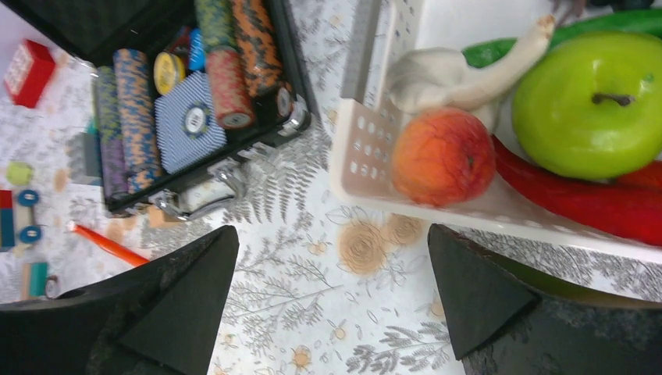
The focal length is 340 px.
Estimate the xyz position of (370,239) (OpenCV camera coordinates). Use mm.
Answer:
(31, 41, 287)

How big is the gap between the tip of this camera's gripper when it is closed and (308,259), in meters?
0.171

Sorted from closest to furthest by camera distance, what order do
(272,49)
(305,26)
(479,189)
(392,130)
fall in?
(479,189) < (392,130) < (272,49) < (305,26)

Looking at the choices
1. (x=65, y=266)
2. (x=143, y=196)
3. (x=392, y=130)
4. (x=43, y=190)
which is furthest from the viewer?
(x=43, y=190)

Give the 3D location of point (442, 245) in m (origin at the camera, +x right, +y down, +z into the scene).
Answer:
(0.042, 0.021, 0.133)

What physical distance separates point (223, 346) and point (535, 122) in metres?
0.344

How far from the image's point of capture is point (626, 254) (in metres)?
0.142

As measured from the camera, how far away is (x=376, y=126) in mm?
240

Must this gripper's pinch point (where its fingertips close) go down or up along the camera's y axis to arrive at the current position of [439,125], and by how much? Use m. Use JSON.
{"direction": "up", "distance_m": 0.056}

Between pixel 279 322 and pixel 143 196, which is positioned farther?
pixel 143 196

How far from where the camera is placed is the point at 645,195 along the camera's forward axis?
16.2 cm

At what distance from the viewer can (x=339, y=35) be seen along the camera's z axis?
1.046ft

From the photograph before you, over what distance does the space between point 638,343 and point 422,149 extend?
0.491 ft

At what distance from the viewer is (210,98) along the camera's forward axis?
354 mm

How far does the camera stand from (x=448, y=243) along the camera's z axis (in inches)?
4.94

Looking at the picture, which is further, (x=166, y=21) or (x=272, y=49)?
(x=166, y=21)

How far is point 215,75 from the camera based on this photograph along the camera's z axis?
1.066 ft

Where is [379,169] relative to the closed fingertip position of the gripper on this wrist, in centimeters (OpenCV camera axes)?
(3.5, -3.4, 10.3)

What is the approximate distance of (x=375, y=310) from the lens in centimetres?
27.9

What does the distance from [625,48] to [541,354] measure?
165mm

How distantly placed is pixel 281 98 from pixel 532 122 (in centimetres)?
21.3

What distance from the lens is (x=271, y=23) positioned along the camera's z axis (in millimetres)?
321

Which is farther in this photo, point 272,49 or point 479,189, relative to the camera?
point 272,49

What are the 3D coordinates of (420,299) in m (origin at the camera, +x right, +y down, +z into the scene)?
(0.067, 0.084, 0.263)

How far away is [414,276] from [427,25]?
0.204 metres

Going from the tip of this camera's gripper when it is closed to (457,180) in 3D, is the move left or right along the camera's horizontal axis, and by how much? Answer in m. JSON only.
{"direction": "right", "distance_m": 0.071}

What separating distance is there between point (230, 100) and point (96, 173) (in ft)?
0.869
